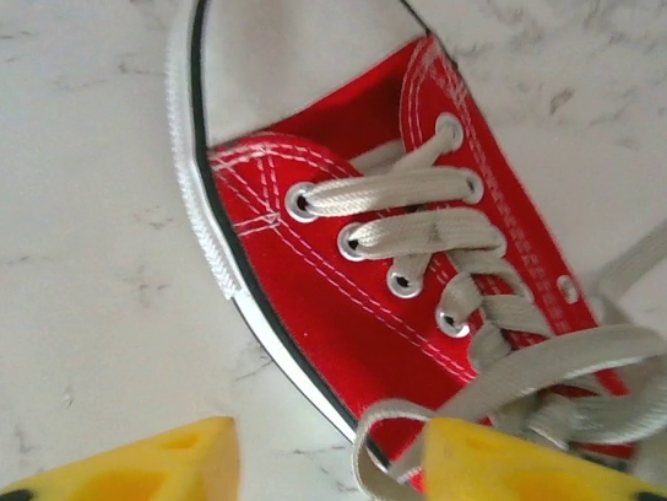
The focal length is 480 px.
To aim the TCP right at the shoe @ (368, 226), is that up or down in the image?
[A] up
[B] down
A
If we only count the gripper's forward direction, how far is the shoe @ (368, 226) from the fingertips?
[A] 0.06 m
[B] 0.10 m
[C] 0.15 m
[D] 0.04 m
D
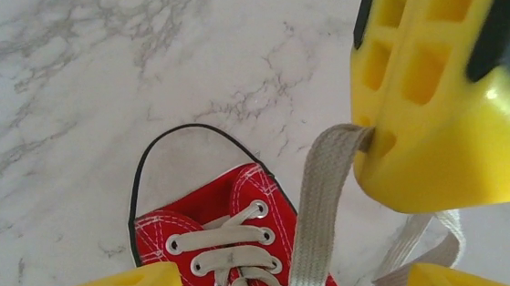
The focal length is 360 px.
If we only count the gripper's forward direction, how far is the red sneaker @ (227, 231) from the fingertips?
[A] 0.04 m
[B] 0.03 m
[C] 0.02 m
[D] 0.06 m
D
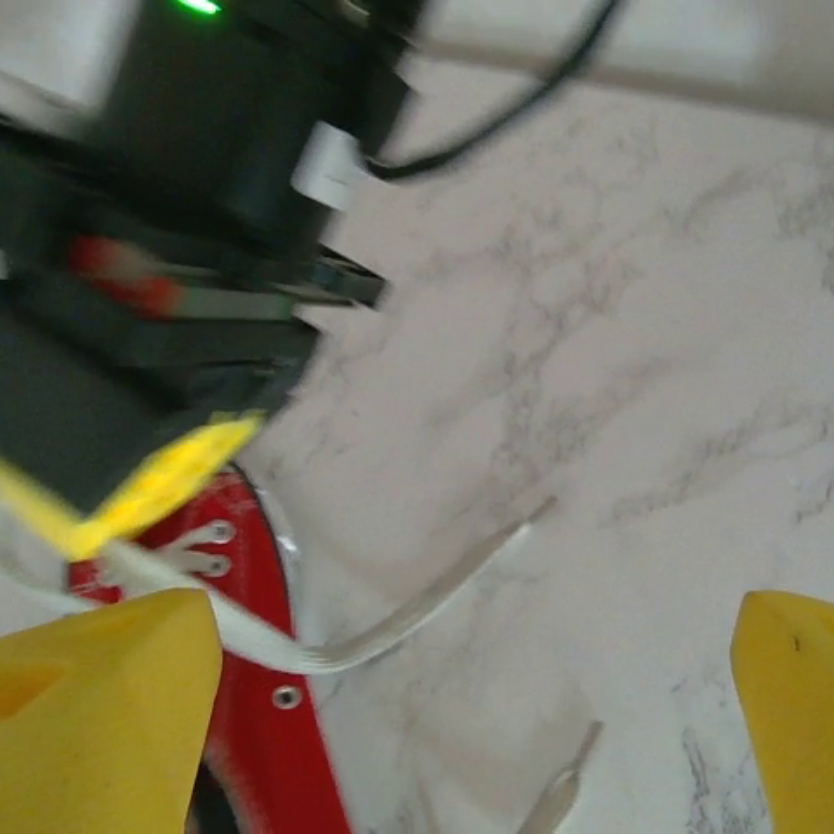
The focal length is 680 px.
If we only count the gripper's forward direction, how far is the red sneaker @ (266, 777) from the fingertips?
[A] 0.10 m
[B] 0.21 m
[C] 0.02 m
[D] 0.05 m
D
